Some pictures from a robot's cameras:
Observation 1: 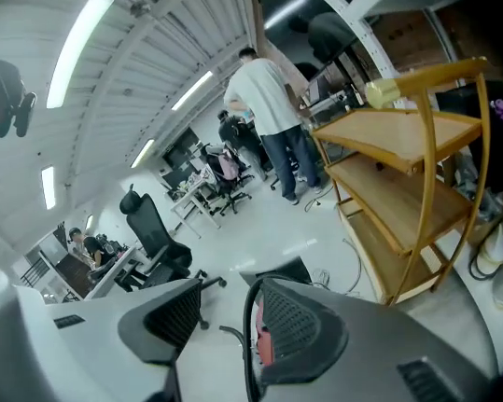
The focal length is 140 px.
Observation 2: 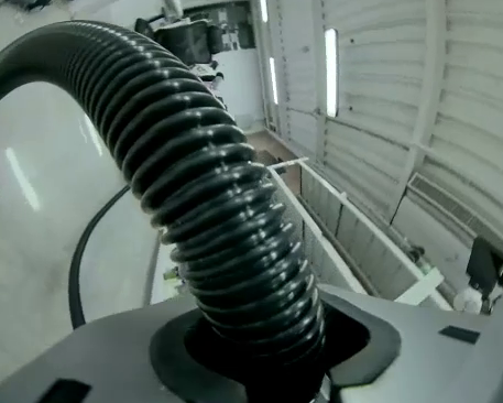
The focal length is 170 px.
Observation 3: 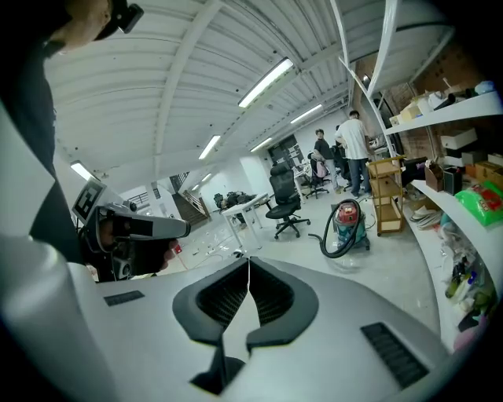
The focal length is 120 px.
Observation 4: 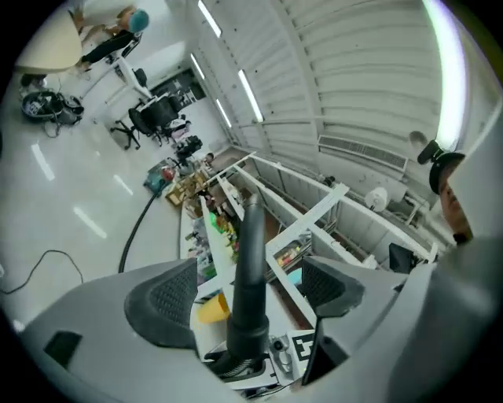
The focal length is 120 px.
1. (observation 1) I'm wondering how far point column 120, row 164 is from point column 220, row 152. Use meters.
approx. 3.87 meters
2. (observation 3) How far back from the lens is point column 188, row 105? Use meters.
approx. 1.82 meters
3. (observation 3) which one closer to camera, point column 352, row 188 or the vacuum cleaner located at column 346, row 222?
the vacuum cleaner located at column 346, row 222
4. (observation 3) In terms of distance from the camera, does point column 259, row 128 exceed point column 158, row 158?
yes
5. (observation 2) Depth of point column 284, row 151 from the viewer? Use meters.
approx. 4.35 meters
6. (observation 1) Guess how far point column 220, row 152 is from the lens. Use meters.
approx. 2.19 meters
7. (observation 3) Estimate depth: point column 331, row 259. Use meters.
approx. 1.04 meters
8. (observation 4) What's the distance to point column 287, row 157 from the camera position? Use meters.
approx. 3.30 meters
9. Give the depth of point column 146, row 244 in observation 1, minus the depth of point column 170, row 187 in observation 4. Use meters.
-1.21 meters
